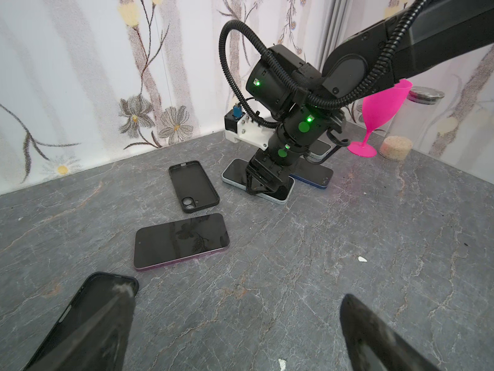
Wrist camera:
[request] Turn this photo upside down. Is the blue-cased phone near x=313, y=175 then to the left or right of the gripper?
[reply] left
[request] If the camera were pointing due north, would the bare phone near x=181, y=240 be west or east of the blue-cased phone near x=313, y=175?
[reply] west
